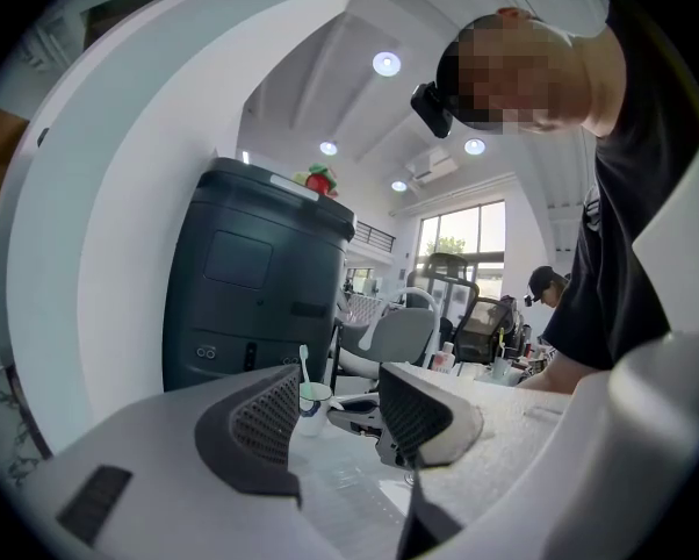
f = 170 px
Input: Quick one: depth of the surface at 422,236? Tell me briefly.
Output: Depth: 6.11m.
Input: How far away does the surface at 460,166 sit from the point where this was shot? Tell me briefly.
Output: 4.25m, roughly.
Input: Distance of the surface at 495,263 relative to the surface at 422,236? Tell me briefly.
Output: About 2.74m, straight-line.
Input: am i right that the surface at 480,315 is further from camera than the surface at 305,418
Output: Yes
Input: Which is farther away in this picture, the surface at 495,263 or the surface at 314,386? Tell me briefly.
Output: Probably the surface at 495,263.
